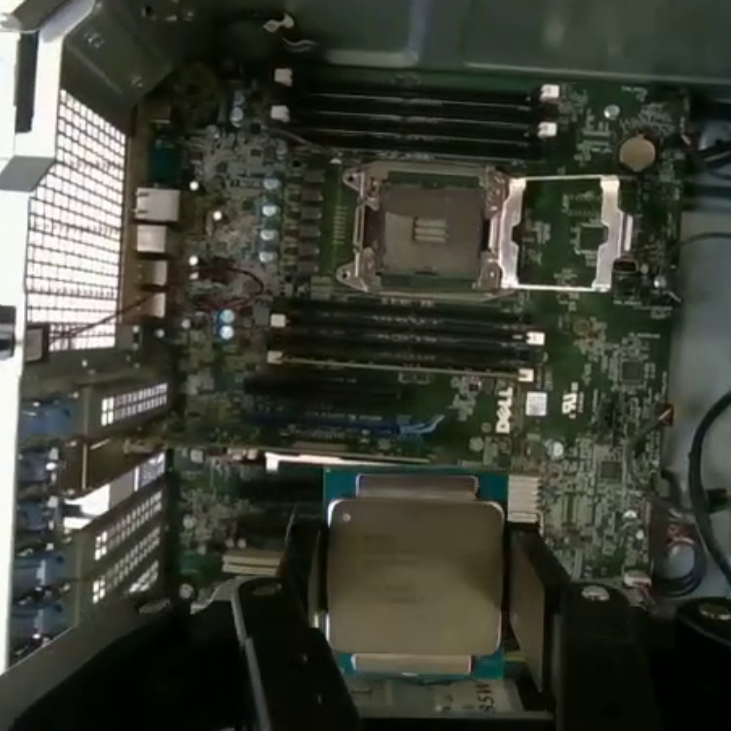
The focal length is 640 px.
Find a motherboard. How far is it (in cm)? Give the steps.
Position in the image: (426, 261)
Opposite edges: (169, 325), (670, 325)
Apparent span = 670 - 169 = 501 px
Real span ≈ 29.1 cm
Distance from the camera = focal length × real span / apparent span = 640 × 29.1 / 501 = 37.2 cm
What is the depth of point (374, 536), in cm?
15.6
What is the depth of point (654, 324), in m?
0.369
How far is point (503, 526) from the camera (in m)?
0.157
